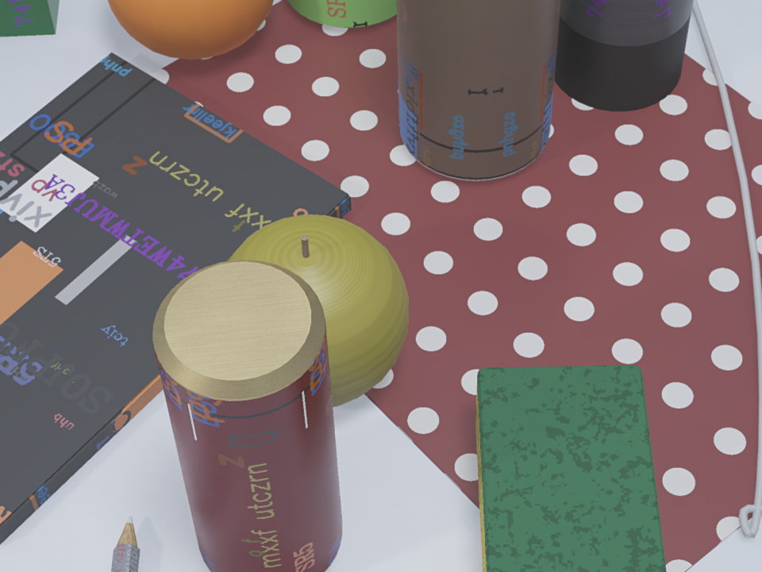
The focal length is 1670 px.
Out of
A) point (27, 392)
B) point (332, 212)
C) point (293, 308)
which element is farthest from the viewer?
point (332, 212)

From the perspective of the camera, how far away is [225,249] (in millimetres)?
686

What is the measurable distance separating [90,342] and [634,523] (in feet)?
0.743

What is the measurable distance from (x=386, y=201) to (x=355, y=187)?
16 millimetres

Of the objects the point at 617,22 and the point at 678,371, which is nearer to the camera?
the point at 678,371

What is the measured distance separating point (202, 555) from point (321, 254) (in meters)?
0.116

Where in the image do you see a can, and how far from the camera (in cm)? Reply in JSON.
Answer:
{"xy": [252, 416], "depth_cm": 50.5}

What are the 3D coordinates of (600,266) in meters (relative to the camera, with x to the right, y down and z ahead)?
(0.090, -0.008, 0.688)

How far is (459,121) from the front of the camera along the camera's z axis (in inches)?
26.97

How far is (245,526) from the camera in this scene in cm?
55.7

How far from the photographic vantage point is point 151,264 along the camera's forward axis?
68.2 centimetres

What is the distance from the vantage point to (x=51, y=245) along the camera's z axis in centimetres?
68.9

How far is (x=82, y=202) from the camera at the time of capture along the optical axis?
703 millimetres

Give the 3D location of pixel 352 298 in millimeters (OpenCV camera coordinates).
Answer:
(-10, 4, 602)

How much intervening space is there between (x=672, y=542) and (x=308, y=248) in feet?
0.558

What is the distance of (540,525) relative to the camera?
0.575 m

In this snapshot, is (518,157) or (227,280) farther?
(518,157)

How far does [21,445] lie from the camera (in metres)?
0.630
